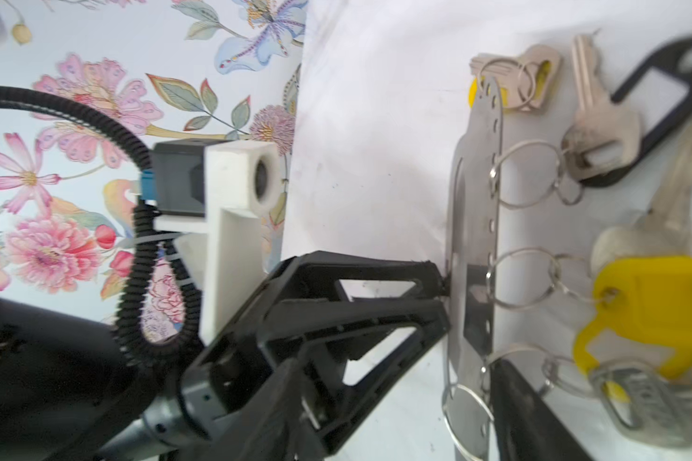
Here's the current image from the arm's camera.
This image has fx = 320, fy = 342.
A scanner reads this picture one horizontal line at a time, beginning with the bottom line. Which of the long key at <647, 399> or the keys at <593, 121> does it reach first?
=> the long key
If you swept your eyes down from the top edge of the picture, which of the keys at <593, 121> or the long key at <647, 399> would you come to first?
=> the keys
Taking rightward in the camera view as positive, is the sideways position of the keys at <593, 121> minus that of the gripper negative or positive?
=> positive
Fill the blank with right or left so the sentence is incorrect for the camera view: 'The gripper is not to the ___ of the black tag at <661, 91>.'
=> left
